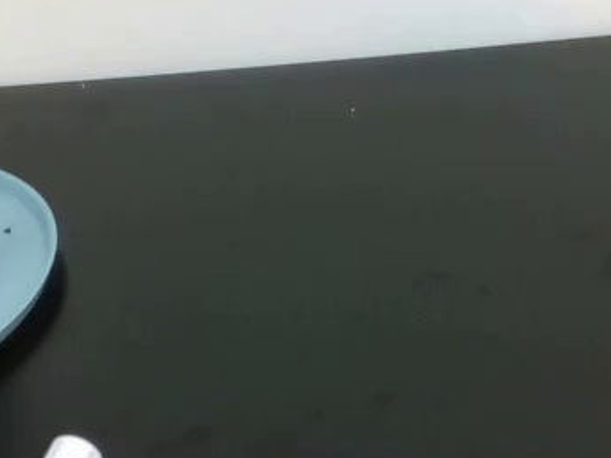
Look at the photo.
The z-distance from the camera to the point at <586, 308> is 42cm.
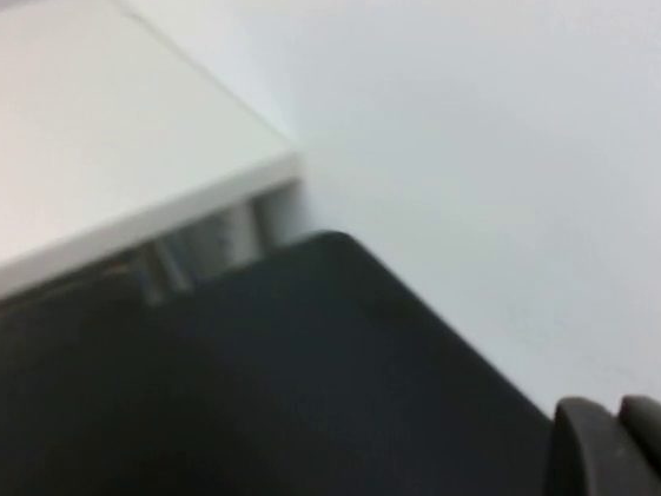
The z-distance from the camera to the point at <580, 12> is 35cm.
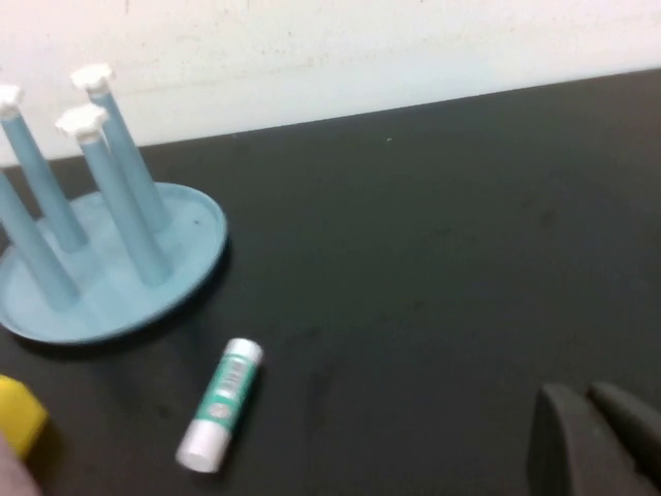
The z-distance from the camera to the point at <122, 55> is 55cm.
